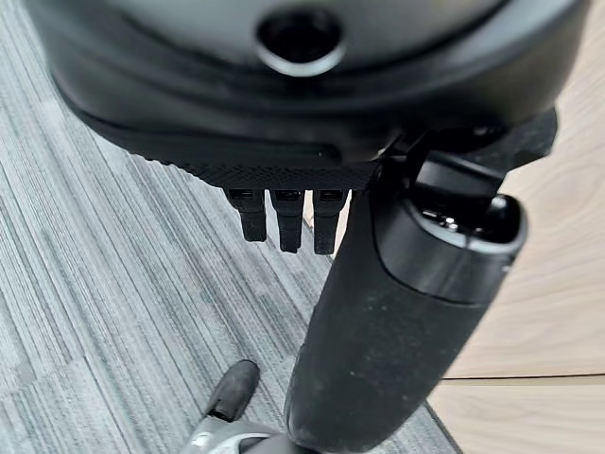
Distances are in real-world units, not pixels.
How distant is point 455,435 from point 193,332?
1.917 feet

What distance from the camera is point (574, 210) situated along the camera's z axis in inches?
10.65

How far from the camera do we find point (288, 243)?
0.626 feet

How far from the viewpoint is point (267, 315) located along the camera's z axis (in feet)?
2.042

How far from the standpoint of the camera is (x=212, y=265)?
63.4cm

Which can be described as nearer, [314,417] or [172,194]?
[314,417]

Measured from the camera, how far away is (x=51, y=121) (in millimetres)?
680

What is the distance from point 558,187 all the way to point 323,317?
11.85 inches

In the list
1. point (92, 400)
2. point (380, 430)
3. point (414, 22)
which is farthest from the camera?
point (92, 400)

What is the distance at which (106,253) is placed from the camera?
0.597m

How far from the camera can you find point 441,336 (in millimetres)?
65

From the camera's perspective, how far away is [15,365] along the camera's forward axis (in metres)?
0.495

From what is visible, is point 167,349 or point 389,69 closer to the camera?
point 389,69

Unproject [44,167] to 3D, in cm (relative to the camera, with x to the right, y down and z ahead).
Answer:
(-59.6, -15.2, 63.8)

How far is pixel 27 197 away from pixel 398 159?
0.828 meters

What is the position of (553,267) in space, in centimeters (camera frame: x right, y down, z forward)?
(24.9, 3.2, 30.4)

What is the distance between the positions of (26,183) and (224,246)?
0.434 m

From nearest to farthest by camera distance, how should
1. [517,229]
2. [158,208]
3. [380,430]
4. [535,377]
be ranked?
[517,229]
[380,430]
[535,377]
[158,208]

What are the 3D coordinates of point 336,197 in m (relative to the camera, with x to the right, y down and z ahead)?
(0.008, -0.016, 0.115)

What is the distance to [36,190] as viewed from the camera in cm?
61.5

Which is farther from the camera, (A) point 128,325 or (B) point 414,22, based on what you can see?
(A) point 128,325

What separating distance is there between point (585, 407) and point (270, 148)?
1.558ft

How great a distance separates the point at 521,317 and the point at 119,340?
0.656 meters
